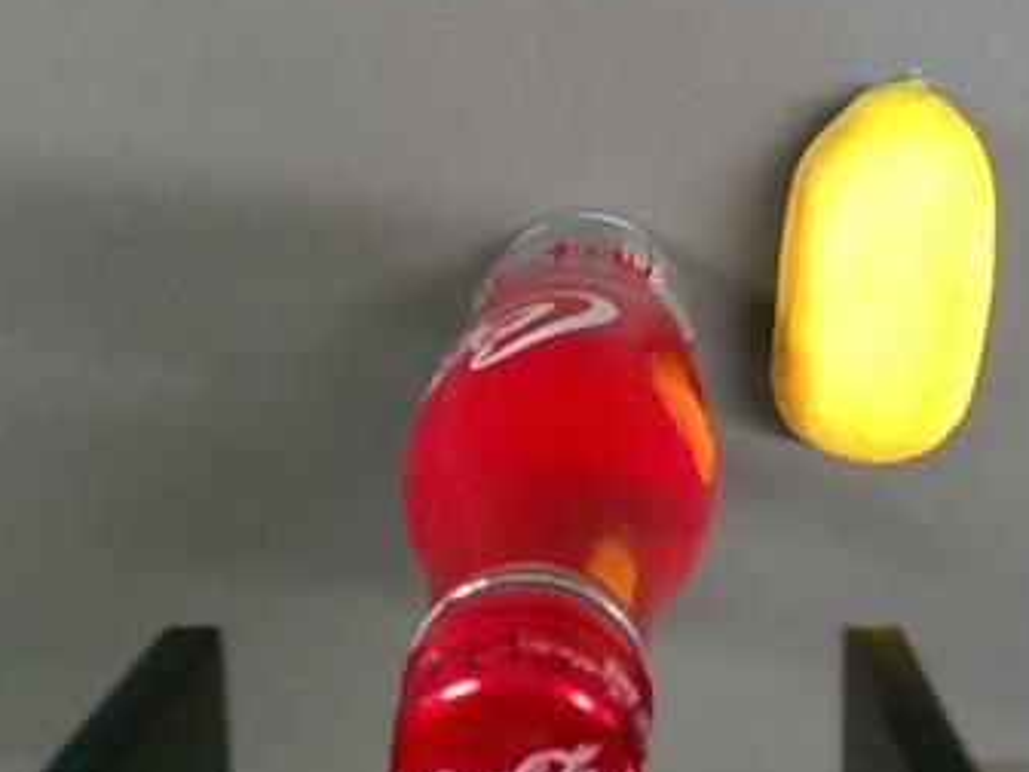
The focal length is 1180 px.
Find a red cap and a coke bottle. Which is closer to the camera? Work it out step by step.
Red cap: at (528, 696), depth ≈ 11.6 cm
Coke bottle: at (561, 445), depth ≈ 16.3 cm
Depths: 11.6 < 16.3
Closer: red cap
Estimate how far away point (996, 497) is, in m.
0.305
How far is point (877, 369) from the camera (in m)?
0.250
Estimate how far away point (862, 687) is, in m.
0.127
